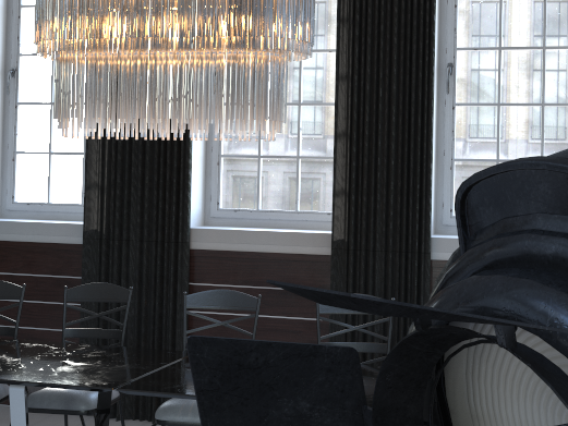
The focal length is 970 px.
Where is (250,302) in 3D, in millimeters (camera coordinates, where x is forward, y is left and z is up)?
(4949, 170, -452)

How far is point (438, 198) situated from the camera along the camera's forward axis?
19.6 ft

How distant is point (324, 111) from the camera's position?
619 cm

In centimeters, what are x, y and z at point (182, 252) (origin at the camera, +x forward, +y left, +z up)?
(604, 63, -24)

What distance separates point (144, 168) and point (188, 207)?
40cm

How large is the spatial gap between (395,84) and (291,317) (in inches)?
60.7

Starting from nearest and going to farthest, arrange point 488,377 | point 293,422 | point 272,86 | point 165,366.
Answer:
point 293,422
point 488,377
point 272,86
point 165,366

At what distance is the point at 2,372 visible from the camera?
407 centimetres

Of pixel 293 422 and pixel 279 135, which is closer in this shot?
pixel 293 422

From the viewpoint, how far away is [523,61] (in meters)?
5.81

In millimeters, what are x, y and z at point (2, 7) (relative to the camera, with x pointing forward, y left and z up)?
(6814, 1977, 1451)

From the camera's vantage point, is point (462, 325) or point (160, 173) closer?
point (462, 325)

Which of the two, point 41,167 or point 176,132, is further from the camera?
point 41,167

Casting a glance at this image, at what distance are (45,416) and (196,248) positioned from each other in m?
1.43

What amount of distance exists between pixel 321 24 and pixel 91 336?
2.47 meters

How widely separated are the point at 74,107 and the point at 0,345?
1.28 meters

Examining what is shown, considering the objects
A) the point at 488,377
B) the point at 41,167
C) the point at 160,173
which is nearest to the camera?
the point at 488,377

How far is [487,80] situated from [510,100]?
191 millimetres

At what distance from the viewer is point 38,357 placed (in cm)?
441

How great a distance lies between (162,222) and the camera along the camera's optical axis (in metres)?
6.10

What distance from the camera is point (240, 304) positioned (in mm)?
4965

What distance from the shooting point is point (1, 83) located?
6847mm

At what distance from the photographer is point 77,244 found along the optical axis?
249 inches
